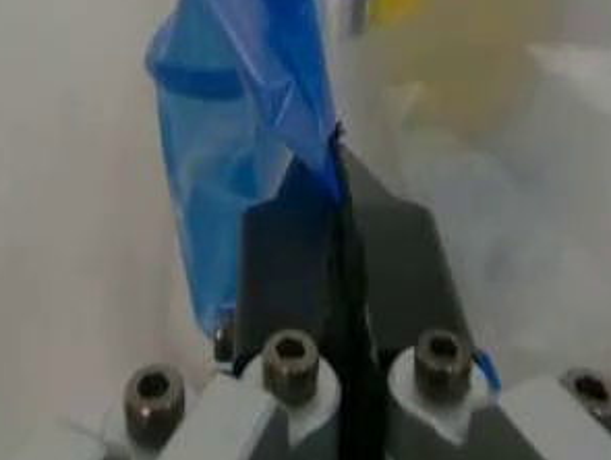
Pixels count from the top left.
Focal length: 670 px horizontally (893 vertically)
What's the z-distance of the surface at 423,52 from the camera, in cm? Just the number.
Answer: 34.3
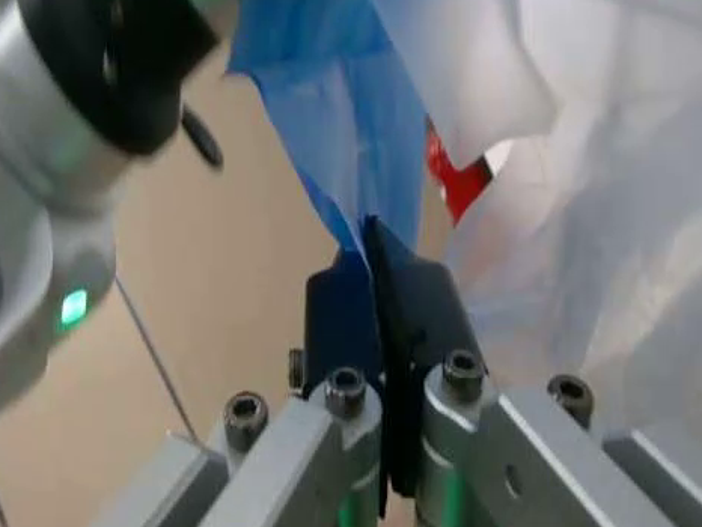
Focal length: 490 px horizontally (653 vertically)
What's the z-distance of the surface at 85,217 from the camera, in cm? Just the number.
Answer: 19.1
